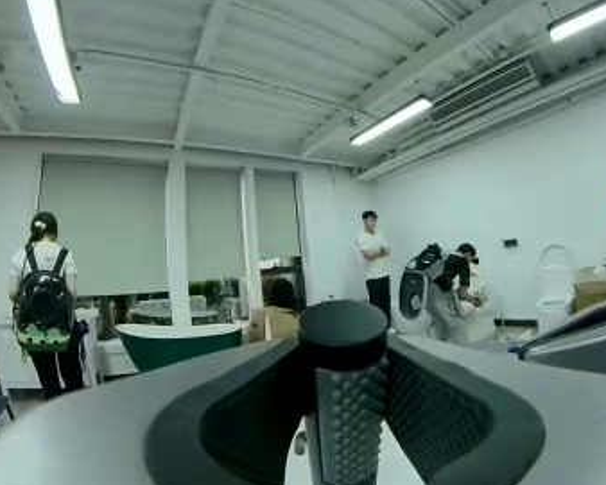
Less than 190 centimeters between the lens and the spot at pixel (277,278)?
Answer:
Nope.
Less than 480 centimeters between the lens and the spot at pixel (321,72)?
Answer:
Yep.
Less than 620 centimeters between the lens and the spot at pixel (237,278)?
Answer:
Yep.
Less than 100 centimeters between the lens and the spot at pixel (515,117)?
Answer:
Nope.
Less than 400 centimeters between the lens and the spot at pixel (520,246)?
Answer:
Yep.
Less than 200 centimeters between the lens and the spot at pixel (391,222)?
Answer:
Nope.
